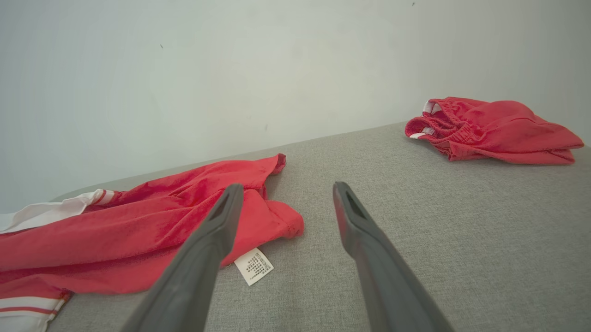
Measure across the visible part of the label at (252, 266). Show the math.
Real span: about 2.7 cm
Endpoints: (241, 274), (266, 257)
Apparent span = sqrt((266 - 241)^2 + (274 - 257)^2) = 30 px
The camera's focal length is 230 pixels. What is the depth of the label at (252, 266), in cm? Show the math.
Depth = focal length * real span / apparent span = 230 * 2.7 / 30 = 20.7 cm
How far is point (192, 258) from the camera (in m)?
0.069
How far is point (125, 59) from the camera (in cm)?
54.6
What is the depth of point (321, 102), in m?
0.581
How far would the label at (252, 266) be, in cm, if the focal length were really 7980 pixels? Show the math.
Depth = focal length * real span / apparent span = 7980 * 2.7 / 30 = 718.2 cm
